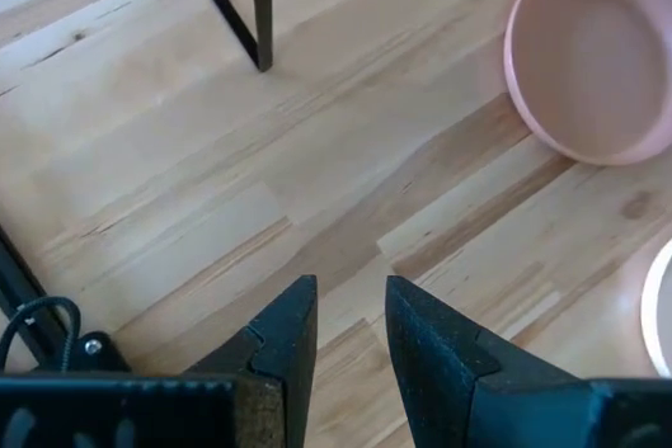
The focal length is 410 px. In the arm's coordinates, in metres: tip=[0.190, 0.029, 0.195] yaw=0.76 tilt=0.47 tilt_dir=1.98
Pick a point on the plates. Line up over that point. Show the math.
Plates: pixel (602, 74)
Where the gripper would land: (286, 272)
Gap right in the picture ~ 0.286 m
Gap up in the picture ~ 0.178 m
Picture right, in the arm's axes = (cos(yaw), sin(yaw)) = (cos(0.76), sin(0.76)) = (0.725, 0.689)
Picture up, in the arm's axes = (-sin(yaw), cos(yaw)) = (-0.689, 0.725)
Move = gap right * picture right + gap up * picture up = 0.286 * (0.725, 0.689) + 0.178 * (-0.689, 0.725) = (0.085, 0.326) m
Goal = tip + move = (0.190, 0.029) + (0.085, 0.326) = (0.275, 0.355) m
Length of the move = sqrt(0.085**2 + 0.326**2) = 0.337 m
Lined up before the move (within 0.02 m)? 0.337 >= 0.02, so no
